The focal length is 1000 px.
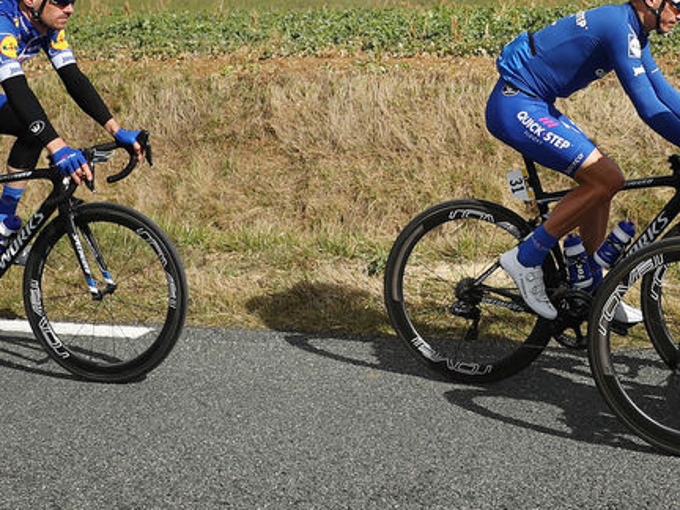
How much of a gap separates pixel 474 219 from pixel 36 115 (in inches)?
91.3

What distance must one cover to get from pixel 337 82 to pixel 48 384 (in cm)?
687

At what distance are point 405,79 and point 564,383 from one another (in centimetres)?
659

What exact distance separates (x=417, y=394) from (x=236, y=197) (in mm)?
5883

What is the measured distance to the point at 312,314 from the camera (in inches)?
246

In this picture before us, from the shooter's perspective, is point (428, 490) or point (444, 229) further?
point (444, 229)

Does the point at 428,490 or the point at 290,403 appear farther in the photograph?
the point at 290,403

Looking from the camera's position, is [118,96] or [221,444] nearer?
[221,444]

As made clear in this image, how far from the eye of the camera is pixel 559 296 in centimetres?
513

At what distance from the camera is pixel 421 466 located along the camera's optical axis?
13.5ft

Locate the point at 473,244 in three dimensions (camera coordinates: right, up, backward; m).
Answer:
(0.70, 0.06, -5.35)

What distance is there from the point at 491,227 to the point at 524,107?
65cm

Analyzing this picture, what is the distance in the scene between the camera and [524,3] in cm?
1816

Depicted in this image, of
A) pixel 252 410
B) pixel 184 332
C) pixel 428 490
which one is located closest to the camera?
pixel 428 490

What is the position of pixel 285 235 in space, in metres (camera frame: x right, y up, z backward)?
(-0.46, 0.17, -8.46)

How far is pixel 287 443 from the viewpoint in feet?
14.1

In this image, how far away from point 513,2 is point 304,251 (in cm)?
1188

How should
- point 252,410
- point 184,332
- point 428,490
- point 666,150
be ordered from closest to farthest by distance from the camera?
1. point 428,490
2. point 252,410
3. point 184,332
4. point 666,150

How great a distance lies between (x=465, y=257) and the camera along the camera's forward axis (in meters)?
5.43

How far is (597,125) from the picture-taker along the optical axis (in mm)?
10433

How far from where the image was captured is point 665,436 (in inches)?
168

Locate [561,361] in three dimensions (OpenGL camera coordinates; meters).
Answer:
(1.17, -0.55, -5.45)

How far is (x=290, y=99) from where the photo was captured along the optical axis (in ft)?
36.9
